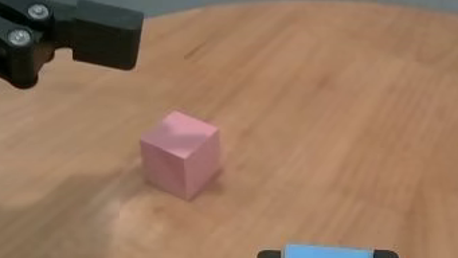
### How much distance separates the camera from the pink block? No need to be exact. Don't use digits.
two hundred seventy millimetres

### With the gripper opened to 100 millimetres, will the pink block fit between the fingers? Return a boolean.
true

